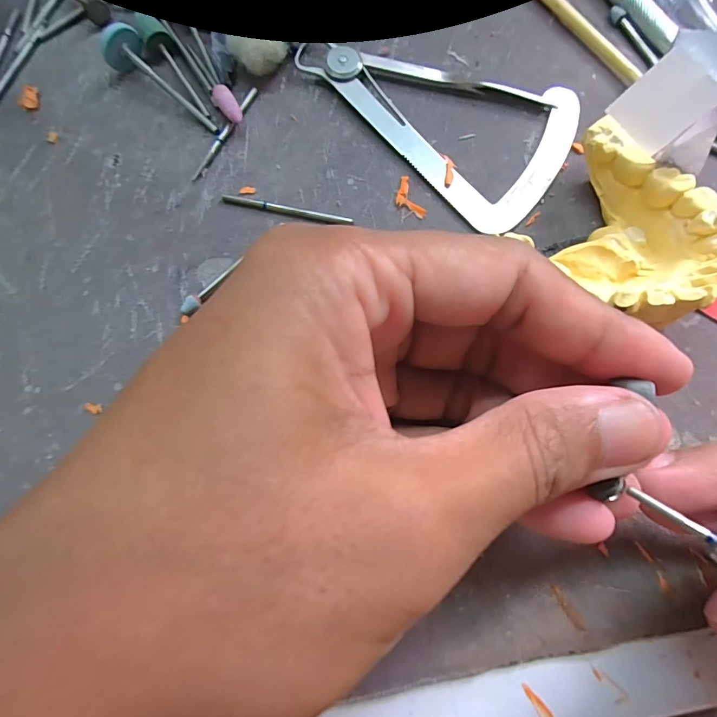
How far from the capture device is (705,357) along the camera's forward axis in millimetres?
128

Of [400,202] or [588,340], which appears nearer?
[588,340]

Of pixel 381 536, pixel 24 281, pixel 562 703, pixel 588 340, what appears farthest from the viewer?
pixel 24 281

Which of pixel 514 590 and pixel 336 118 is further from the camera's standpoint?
pixel 336 118

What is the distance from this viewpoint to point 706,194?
11.5 cm

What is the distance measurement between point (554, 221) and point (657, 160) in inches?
1.19

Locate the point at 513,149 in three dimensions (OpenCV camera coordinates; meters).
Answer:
(0.053, -0.072, 0.145)

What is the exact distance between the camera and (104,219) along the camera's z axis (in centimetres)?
14.0

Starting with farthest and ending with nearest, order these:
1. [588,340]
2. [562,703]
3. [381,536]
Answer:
[562,703]
[588,340]
[381,536]

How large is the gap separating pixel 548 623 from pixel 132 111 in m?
0.209

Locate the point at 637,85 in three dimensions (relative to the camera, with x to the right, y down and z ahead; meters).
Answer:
(0.074, -0.072, 0.112)

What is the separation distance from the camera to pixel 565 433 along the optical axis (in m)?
0.077

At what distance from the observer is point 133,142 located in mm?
146

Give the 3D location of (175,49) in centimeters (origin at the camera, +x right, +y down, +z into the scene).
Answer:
(-6.6, -11.1, 15.2)

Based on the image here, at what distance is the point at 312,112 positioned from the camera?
15.0cm

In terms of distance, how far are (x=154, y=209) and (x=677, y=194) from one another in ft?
0.521

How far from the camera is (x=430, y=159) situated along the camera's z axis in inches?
5.62

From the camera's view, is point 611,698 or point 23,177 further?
point 23,177

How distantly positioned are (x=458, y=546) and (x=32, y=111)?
19.5 cm

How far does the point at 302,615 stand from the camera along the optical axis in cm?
5.1

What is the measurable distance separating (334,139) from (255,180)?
0.031 meters

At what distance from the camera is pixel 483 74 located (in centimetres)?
15.3
